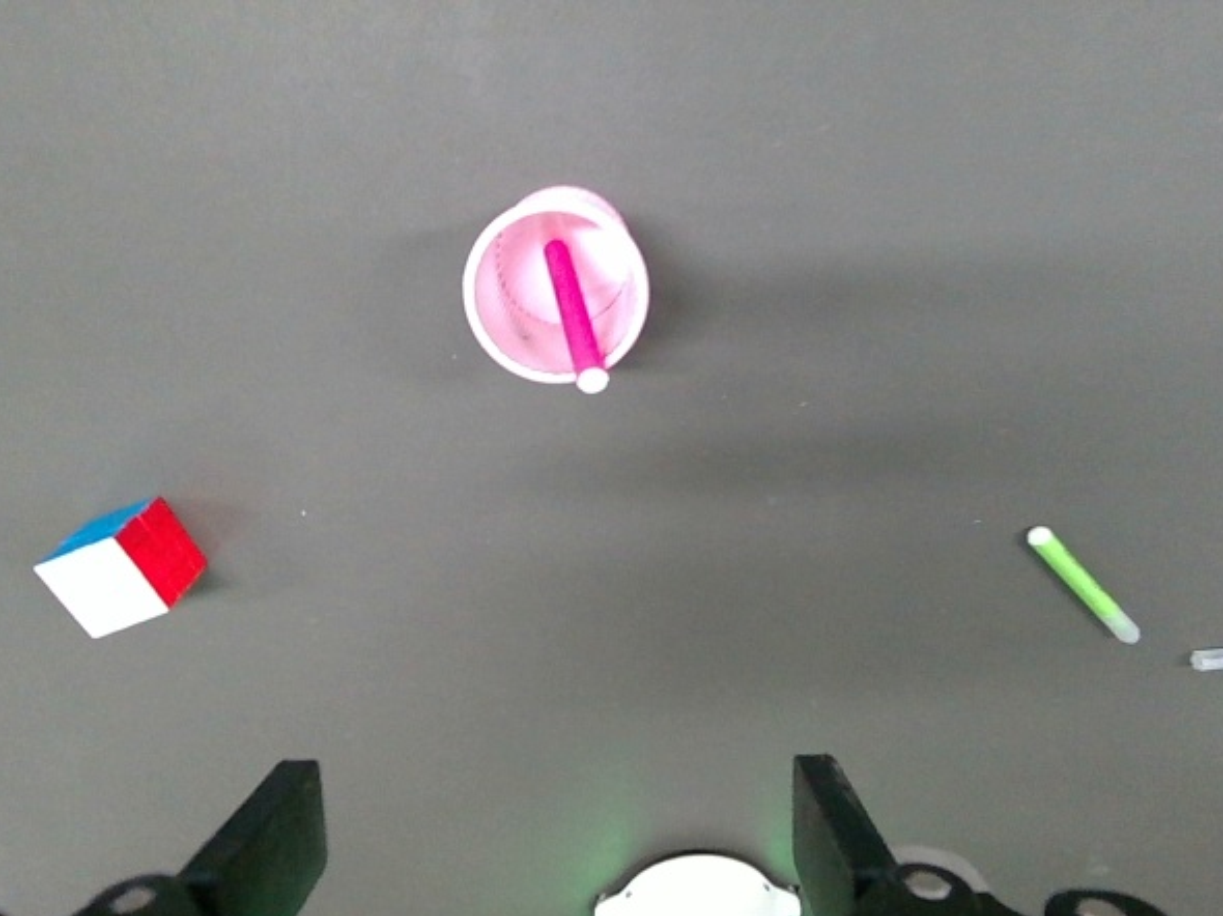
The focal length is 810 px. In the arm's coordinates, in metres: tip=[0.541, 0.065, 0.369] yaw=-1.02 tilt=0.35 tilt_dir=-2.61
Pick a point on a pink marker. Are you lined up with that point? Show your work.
Pink marker: at (589, 367)
Going straight down, the gripper lands at: (595, 352)
Error right in the picture ≈ 0.000 m
Error up in the picture ≈ 0.021 m
Picture right, in the arm's axes = (cos(yaw), sin(yaw)) = (cos(-1.02), sin(-1.02)) = (0.523, -0.852)
Picture up, in the arm's axes = (-sin(yaw), cos(yaw)) = (0.852, 0.523)
Move = error right * picture right + error up * picture up = 0.000 * (0.523, -0.852) + 0.021 * (0.852, 0.523) = (0.018, 0.011) m
New position = tip + move = (0.541, 0.065) + (0.018, 0.011) = (0.559, 0.076) m
Length of the move = sqrt(0.018^2 + 0.011^2) = 0.021 m
Lined up (within 0.02 m)? 0.021 >= 0.02, so no
